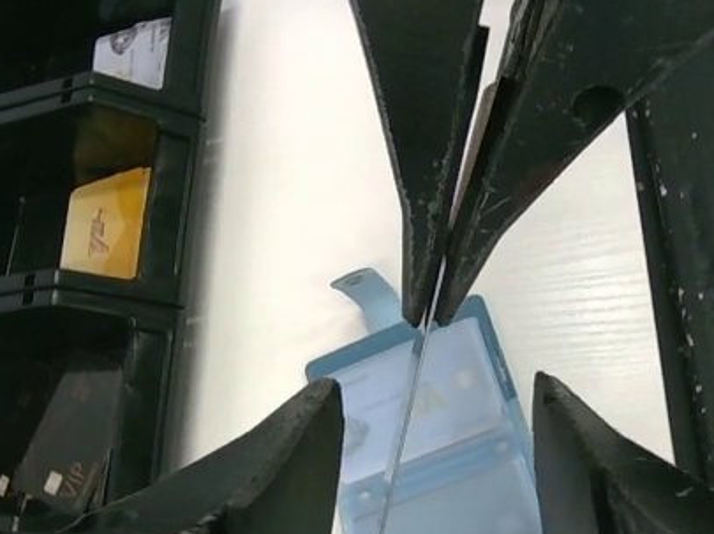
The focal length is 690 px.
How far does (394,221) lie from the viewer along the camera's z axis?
1.265 feet

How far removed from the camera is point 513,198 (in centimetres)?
12.3

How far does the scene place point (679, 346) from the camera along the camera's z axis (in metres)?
0.30

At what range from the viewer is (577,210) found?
1.131ft

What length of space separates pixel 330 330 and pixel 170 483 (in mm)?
288

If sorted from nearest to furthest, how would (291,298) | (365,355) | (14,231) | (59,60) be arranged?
(365,355)
(291,298)
(14,231)
(59,60)

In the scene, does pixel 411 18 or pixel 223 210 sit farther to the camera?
pixel 223 210

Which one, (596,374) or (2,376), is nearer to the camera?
(596,374)

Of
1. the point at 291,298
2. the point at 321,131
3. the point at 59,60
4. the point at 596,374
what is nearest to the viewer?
the point at 596,374

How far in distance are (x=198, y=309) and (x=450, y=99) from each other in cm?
33.5

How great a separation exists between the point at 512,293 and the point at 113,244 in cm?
25.4

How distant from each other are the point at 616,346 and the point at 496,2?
0.722 ft

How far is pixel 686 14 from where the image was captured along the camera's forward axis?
79 mm

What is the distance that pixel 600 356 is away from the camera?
314 millimetres

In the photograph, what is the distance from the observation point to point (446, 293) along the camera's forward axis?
151 millimetres

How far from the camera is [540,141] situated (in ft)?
0.36

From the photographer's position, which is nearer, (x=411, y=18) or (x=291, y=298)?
(x=411, y=18)

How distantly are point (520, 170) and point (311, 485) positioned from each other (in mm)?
64

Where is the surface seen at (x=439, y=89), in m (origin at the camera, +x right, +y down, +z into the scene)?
(0.013, -0.027, 0.105)

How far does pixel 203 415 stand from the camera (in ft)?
1.29

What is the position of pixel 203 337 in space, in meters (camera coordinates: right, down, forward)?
(-0.088, 0.042, 0.411)

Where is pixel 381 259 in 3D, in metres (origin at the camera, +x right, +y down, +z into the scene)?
(0.014, -0.004, 0.381)

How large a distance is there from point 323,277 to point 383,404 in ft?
0.28
